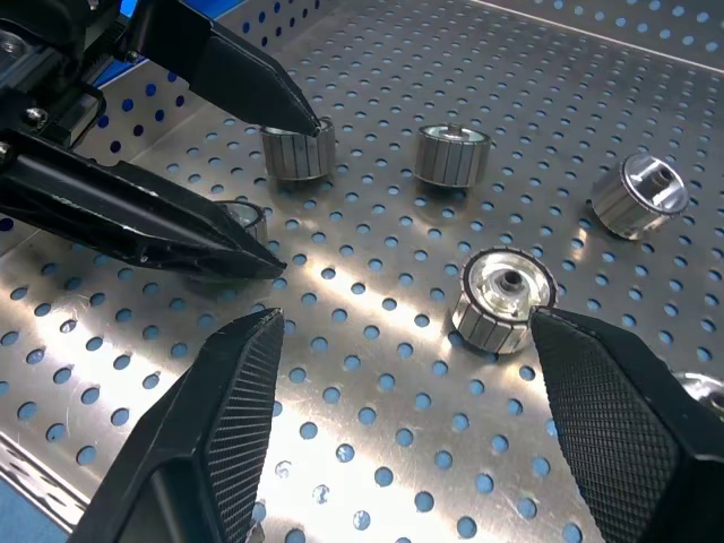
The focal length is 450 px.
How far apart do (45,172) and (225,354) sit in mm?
81

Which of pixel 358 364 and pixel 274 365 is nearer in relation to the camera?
pixel 274 365

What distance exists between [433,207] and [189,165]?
0.131 m

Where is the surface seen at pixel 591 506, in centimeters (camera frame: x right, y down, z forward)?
(4.1, 4.1, 7.7)

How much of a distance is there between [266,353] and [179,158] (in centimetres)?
18.2

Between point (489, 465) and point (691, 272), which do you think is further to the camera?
point (691, 272)

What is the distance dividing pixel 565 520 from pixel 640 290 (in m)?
0.115

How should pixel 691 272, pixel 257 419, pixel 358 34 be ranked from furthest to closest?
pixel 358 34 > pixel 691 272 > pixel 257 419

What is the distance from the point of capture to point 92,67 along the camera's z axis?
0.489 feet

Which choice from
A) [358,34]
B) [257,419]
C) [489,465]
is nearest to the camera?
[257,419]

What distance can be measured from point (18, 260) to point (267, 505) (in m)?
0.151

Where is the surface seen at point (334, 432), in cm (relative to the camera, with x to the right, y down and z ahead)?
(-0.8, 5.9, 16.2)

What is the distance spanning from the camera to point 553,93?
0.299m

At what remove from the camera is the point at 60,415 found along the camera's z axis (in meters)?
0.159

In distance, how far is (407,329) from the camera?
18.7cm

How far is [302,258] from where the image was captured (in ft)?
0.680

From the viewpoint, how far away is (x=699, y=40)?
1.048 feet

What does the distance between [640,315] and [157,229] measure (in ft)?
0.665

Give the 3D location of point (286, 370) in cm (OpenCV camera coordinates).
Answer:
(-2.7, 3.9, 17.4)

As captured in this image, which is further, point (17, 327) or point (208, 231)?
point (17, 327)

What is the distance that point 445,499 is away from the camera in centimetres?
15.2

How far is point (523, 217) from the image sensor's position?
0.230m

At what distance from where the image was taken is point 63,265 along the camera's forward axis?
7.64 inches
